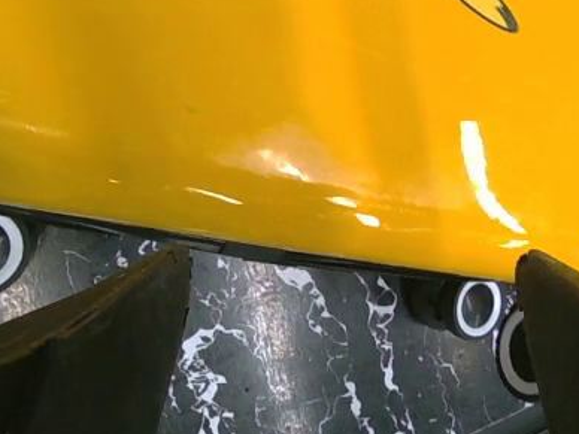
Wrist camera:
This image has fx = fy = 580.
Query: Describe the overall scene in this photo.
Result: A glossy, curved panel in yellow-orange fills the upper part of the view, with bright reflections on its surface. Beneath it is a dark surface with white marble-like veins, where a few dark round items with pale rings can be seen. Dark gripper fingers reach in from the lower left and the right edge.
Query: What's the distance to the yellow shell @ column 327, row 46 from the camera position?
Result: 186 millimetres
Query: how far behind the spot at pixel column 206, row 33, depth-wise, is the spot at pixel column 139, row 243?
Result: 221 millimetres
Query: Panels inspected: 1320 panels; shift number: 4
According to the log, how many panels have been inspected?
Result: 1320 panels
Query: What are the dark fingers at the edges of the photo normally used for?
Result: Gripping and holding objects
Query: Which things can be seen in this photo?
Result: A shiny yellow-orange panel, a dark marble-patterned surface, some dark round items with pale rings, and dark gripper fingers are in view.
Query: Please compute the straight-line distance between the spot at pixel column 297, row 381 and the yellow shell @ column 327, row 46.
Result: 305 millimetres
